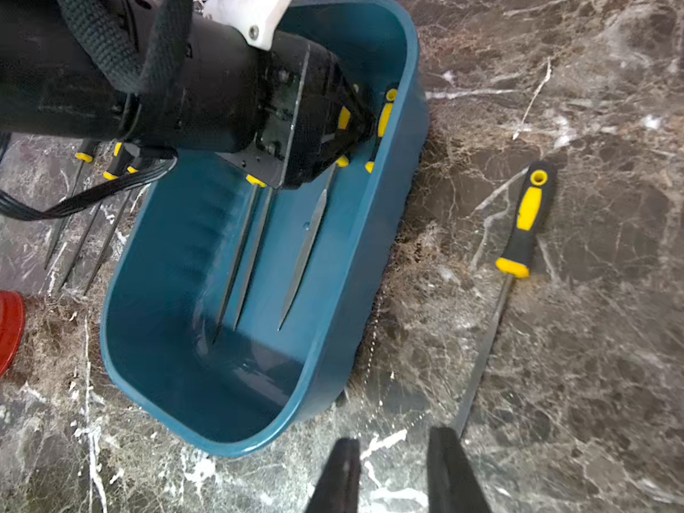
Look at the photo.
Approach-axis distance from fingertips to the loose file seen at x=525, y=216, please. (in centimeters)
Around 12.9 cm forward.
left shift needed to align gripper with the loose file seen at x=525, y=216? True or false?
False
